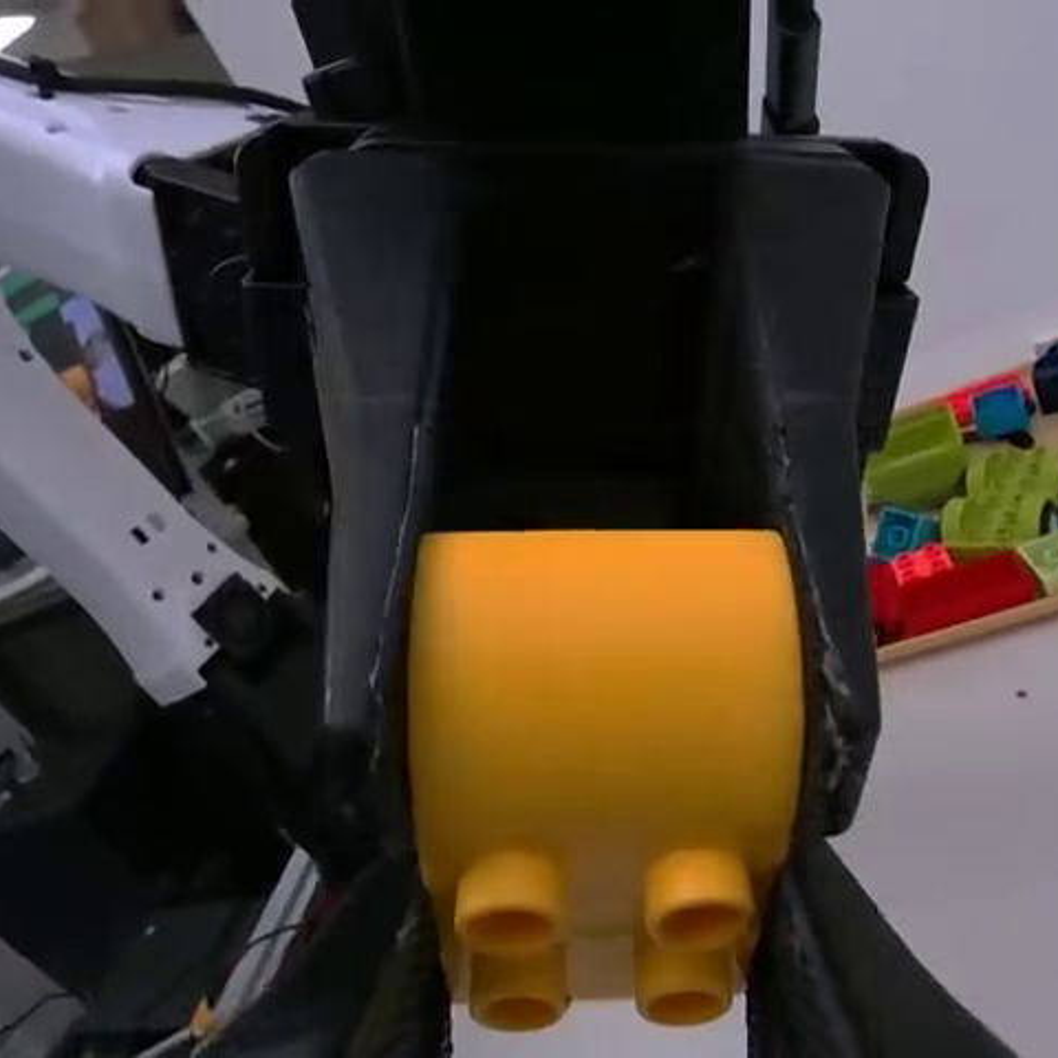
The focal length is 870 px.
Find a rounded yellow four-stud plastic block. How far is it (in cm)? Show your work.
Position in the image: (607, 721)
Endpoints: (413, 784), (798, 775)
Span in pixels = √((798 − 413)² + (784 − 775)²) = 385 px
Real span ≈ 3.1 cm
Distance from the camera = focal length × real span / span in pixels = 870 × 3.1 / 385 = 7.0 cm
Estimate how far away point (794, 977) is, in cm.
7.1
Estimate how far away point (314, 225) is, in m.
0.095
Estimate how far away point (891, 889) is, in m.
0.367
